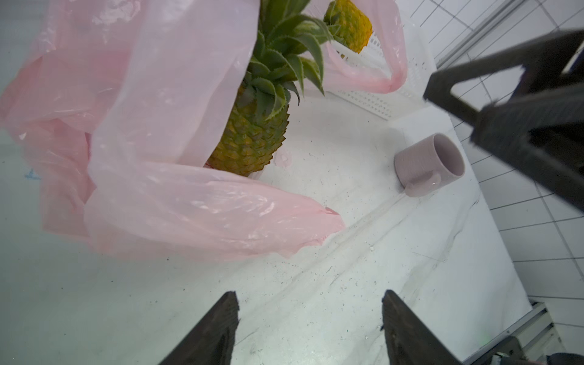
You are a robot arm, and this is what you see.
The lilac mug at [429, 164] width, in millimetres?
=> 90 mm
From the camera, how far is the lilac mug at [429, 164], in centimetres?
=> 37.1 cm
